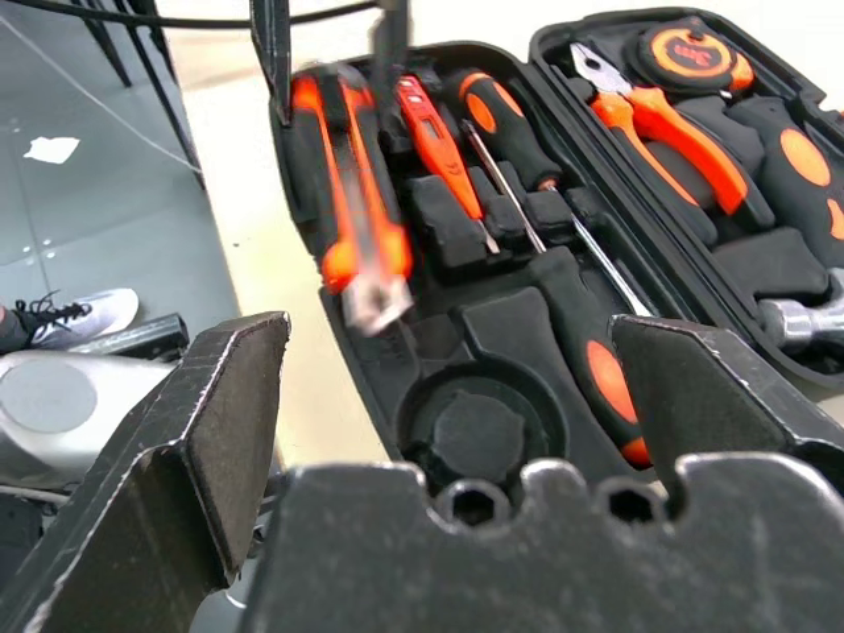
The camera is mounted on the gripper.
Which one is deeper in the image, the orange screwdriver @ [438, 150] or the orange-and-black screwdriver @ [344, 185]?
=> orange screwdriver
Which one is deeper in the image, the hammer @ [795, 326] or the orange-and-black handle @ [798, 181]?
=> orange-and-black handle
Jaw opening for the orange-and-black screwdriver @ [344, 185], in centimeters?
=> 3.5
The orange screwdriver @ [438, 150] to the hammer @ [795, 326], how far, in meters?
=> 0.168
